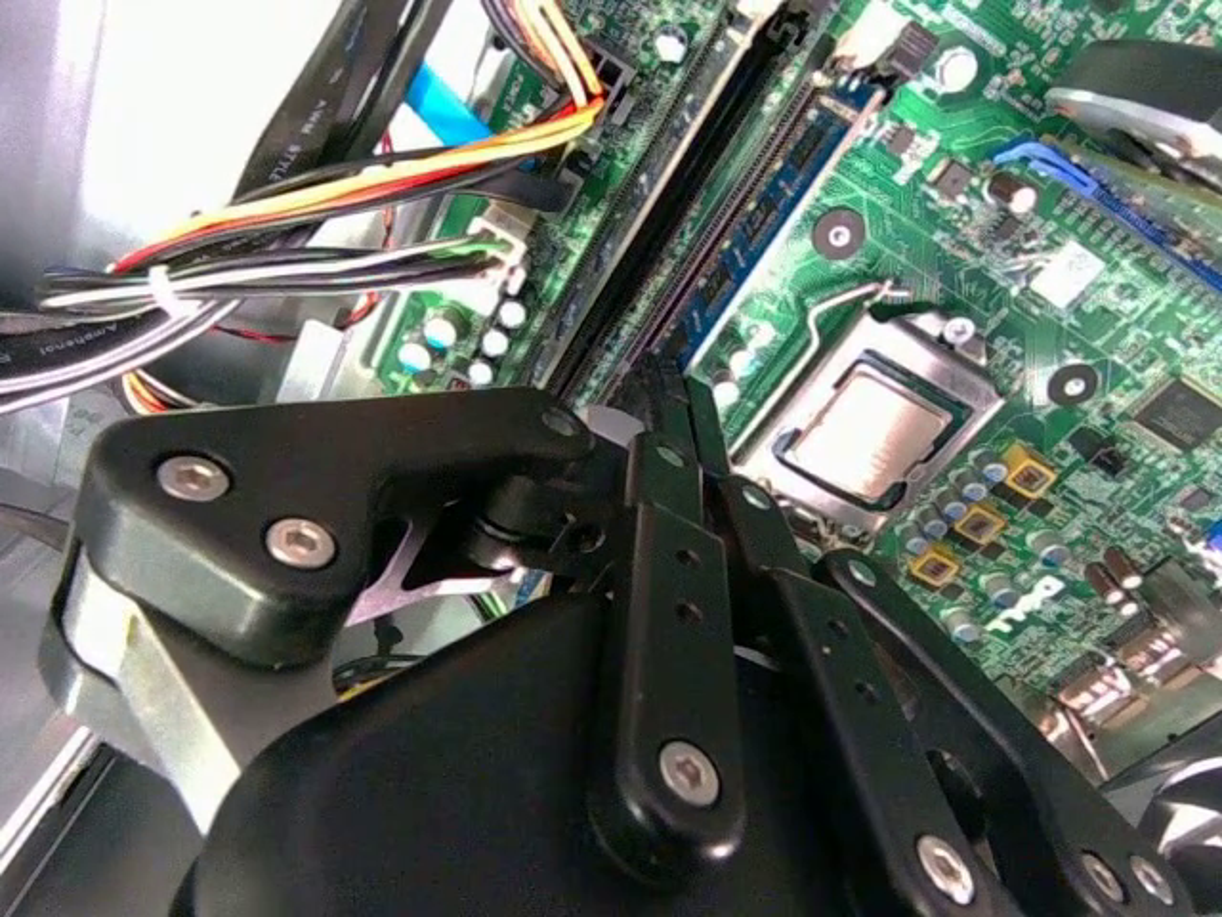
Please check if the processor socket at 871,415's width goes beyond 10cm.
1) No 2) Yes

1

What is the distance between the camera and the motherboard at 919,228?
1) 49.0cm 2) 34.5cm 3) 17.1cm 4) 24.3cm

3

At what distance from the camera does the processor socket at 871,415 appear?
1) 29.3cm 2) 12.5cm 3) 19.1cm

3

